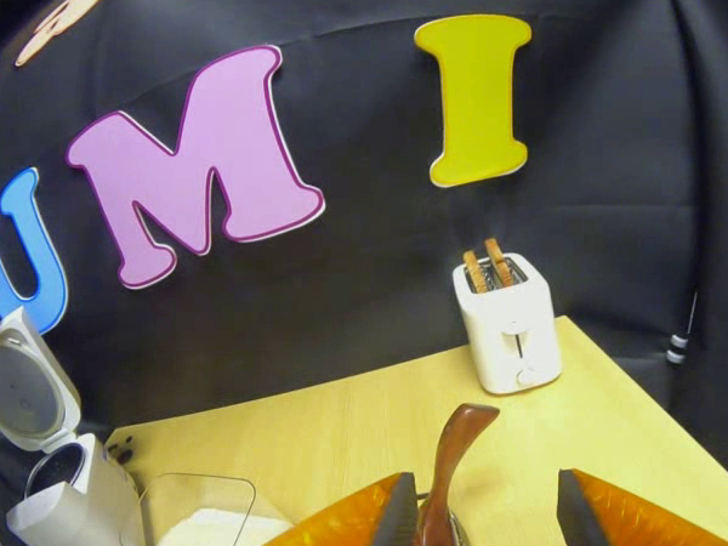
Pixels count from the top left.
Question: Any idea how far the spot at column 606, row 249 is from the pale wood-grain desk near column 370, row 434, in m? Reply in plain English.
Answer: The vector from the spot at column 606, row 249 to the pale wood-grain desk near column 370, row 434 has a length of 0.506 m.

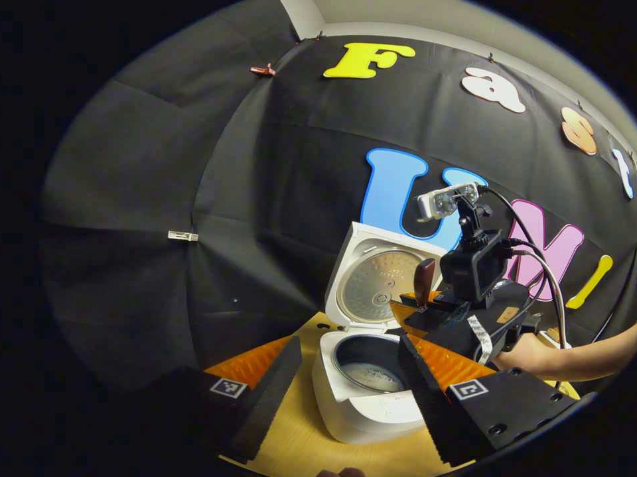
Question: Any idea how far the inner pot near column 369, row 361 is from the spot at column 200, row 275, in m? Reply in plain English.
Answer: The vector from the inner pot near column 369, row 361 to the spot at column 200, row 275 has a length of 0.580 m.

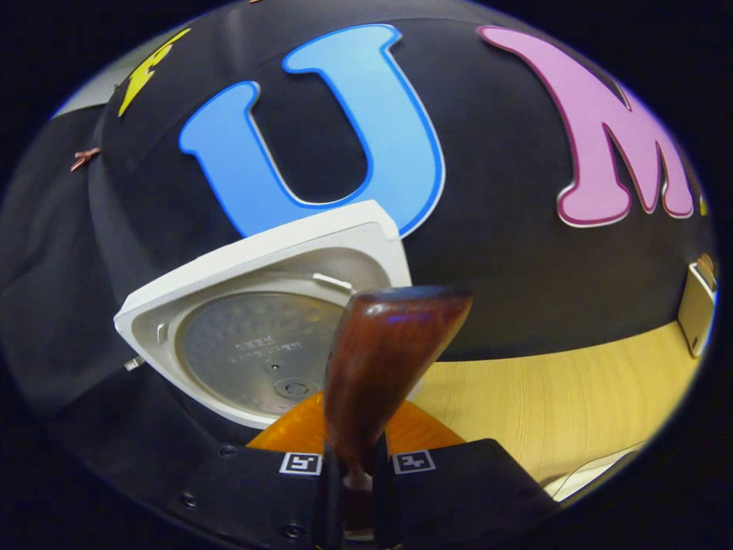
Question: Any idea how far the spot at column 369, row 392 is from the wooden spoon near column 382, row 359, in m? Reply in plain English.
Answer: The vector from the spot at column 369, row 392 to the wooden spoon near column 382, row 359 has a length of 0.014 m.

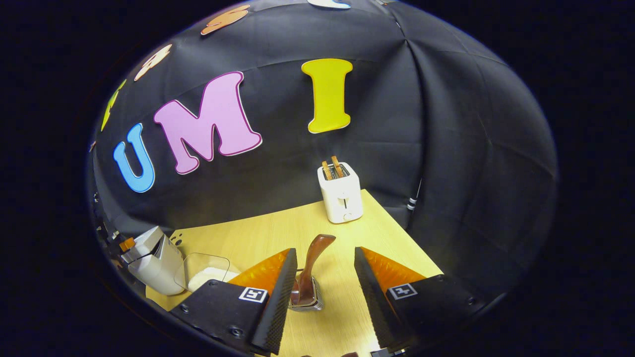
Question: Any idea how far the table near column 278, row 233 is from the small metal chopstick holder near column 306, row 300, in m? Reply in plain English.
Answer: The vector from the table near column 278, row 233 to the small metal chopstick holder near column 306, row 300 has a length of 0.349 m.

